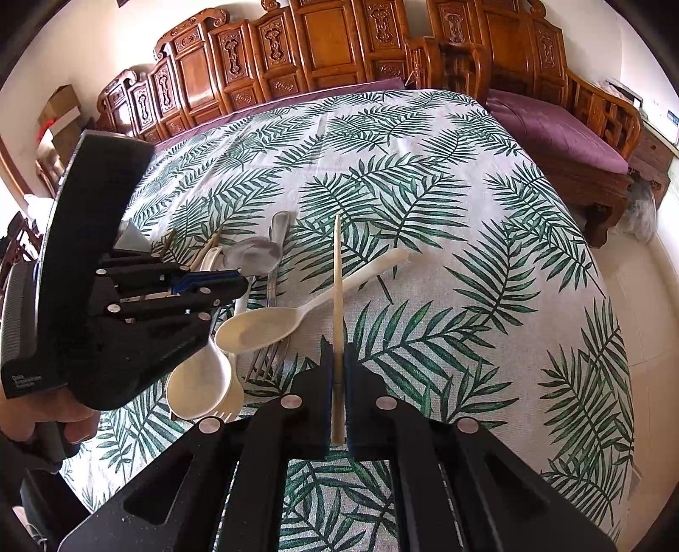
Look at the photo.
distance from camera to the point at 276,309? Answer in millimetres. 187 millimetres, roughly.
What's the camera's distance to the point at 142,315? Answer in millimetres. 102 millimetres, roughly.
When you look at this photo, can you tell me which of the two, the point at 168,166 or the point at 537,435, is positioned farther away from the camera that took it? Farther: the point at 168,166
